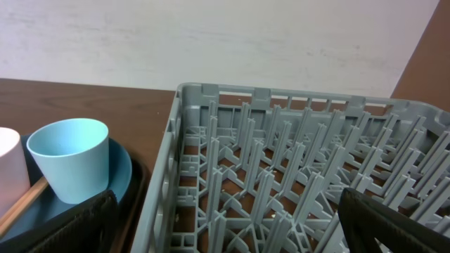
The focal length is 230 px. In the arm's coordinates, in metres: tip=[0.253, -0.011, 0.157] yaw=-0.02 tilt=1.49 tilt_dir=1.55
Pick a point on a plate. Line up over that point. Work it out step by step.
Plate: pixel (47, 206)
Going straight down, the gripper lands: below the image
Offset right in the image ≈ -0.194 m
Offset up in the image ≈ 0.116 m
Image right, in the arm's axes = (cos(yaw), sin(yaw)) = (cos(-0.02), sin(-0.02)) = (1.000, -0.020)
Image up, in the arm's axes = (-sin(yaw), cos(yaw)) = (0.020, 1.000)
Move = offset right · image right + offset up · image up = -0.194 · (1.000, -0.020) + 0.116 · (0.020, 1.000) = (-0.192, 0.120) m
Goal = tip + move = (0.253, -0.011) + (-0.192, 0.120) = (0.061, 0.109) m
Length of the move = √((-0.192)² + 0.120²) = 0.226 m
Lined up to begin with (within 0.02 m)? 0.226 ≥ 0.02, so no
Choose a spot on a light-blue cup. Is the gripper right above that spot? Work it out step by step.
Light-blue cup: pixel (67, 146)
Going straight down, the gripper lands: below the image
Offset right in the image ≈ -0.184 m
Offset up in the image ≈ 0.162 m
Image right, in the arm's axes = (cos(yaw), sin(yaw)) = (cos(-0.02), sin(-0.02)) = (1.000, -0.020)
Image up, in the arm's axes = (-sin(yaw), cos(yaw)) = (0.020, 1.000)
Move = offset right · image right + offset up · image up = -0.184 · (1.000, -0.020) + 0.162 · (0.020, 1.000) = (-0.181, 0.166) m
Goal = tip + move = (0.253, -0.011) + (-0.181, 0.166) = (0.072, 0.155) m
Length of the move = √((-0.181)² + 0.166²) = 0.246 m
Lined up (within 0.02 m)? 0.246 ≥ 0.02, so no
